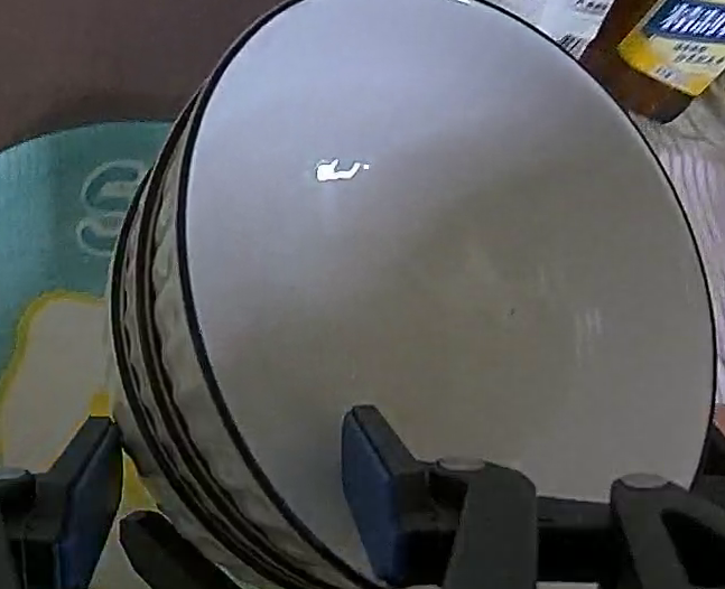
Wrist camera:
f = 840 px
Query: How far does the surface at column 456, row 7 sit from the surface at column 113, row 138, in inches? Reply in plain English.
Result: distance from the surface at column 113, row 138 to the surface at column 456, row 7 is roughly 5.8in
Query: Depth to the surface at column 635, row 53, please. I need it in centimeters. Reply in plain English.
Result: Along the camera's viewing axis, the surface at column 635, row 53 is 46.2cm out.
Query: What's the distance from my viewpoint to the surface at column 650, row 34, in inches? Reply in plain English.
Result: The surface at column 650, row 34 lies at roughly 17.7in from the camera.
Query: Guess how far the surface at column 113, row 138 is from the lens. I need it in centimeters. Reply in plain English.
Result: Looking through the camera, the surface at column 113, row 138 is about 26.2cm away.
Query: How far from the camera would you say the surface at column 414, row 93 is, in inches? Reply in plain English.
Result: The distance from the camera to the surface at column 414, row 93 is 6.5in.
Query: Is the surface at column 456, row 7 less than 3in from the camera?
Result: no
